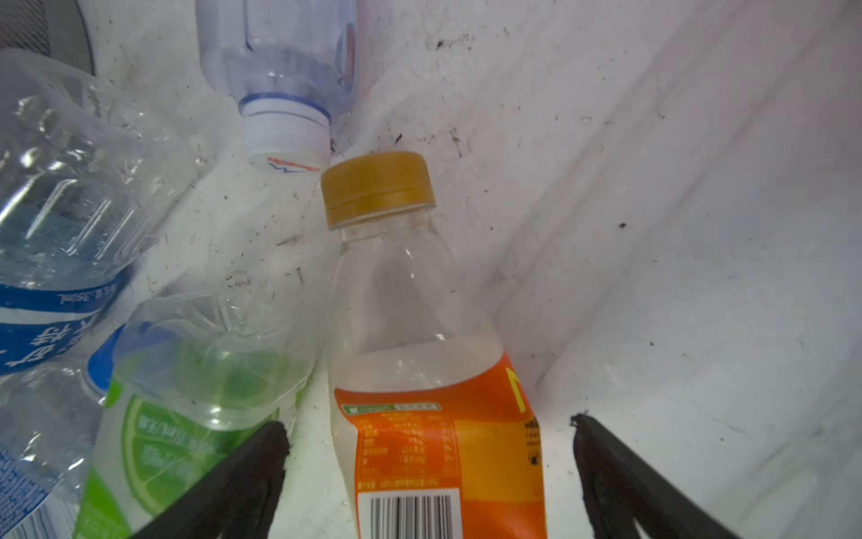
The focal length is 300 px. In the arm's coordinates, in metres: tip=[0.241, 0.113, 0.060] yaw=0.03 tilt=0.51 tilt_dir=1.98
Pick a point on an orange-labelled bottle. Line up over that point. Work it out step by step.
Orange-labelled bottle: at (420, 373)
Where the gripper would land: (430, 412)
Offset right in the image ~ -0.003 m
Offset up in the image ~ 0.014 m
Image right, in the arm's axes = (cos(yaw), sin(yaw)) = (cos(0.03), sin(0.03)) = (1.000, 0.030)
Image up, in the arm's axes = (-sin(yaw), cos(yaw)) = (-0.030, 1.000)
Move = offset right * image right + offset up * image up = -0.003 * (1.000, 0.030) + 0.014 * (-0.030, 1.000) = (-0.003, 0.014) m
Goal = tip + move = (0.241, 0.113) + (-0.003, 0.014) = (0.238, 0.127) m
Distance to move = sqrt((-0.003)**2 + 0.014**2) = 0.014 m
Lined up already (within 0.02 m)? 0.014 < 0.02, so yes
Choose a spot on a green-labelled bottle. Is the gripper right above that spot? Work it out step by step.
Green-labelled bottle: at (186, 420)
Where the gripper would land: (430, 412)
Offset right in the image ~ -0.077 m
Offset up in the image ~ 0.001 m
Image right, in the arm's axes = (cos(yaw), sin(yaw)) = (cos(0.03), sin(0.03)) = (1.000, 0.030)
Image up, in the arm's axes = (-sin(yaw), cos(yaw)) = (-0.030, 1.000)
Move = offset right * image right + offset up * image up = -0.077 * (1.000, 0.030) + 0.001 * (-0.030, 1.000) = (-0.077, -0.001) m
Goal = tip + move = (0.241, 0.113) + (-0.077, -0.001) = (0.164, 0.112) m
Distance to move = sqrt((-0.077)**2 + (-0.001)**2) = 0.077 m
Lined up (within 0.02 m)? 0.077 >= 0.02, so no
